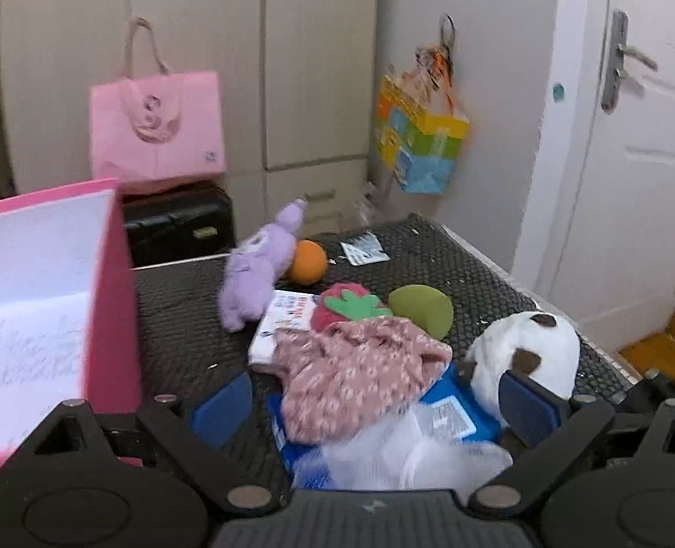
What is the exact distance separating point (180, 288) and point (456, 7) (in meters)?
0.870

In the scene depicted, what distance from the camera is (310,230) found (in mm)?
1349

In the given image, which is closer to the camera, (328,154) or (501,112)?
(501,112)

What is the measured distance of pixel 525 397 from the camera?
0.109m

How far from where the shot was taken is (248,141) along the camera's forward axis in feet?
3.633

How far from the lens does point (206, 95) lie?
89.8 cm

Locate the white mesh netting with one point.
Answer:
(411,452)

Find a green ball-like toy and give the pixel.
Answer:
(422,311)

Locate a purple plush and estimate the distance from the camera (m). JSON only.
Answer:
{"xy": [258, 271], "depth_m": 0.338}

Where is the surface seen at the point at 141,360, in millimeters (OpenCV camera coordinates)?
(-153, 66, 300)

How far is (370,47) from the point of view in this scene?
113.1 centimetres

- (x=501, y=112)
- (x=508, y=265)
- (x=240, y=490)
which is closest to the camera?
(x=240, y=490)

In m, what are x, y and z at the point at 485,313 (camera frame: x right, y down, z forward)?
(0.131, 0.035, 0.360)

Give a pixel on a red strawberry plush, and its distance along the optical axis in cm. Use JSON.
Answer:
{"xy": [342, 308], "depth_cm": 29.9}

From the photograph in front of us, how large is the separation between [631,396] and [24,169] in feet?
3.910

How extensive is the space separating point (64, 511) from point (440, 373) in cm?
22.6

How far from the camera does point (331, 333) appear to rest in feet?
0.931

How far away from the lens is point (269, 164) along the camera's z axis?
117.3cm

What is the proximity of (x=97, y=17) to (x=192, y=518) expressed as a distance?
1.101 m

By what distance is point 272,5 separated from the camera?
3.089ft

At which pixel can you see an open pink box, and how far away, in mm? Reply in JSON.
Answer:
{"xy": [25, 311], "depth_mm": 330}

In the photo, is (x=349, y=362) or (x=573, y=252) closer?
(x=349, y=362)

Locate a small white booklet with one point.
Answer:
[281, 322]
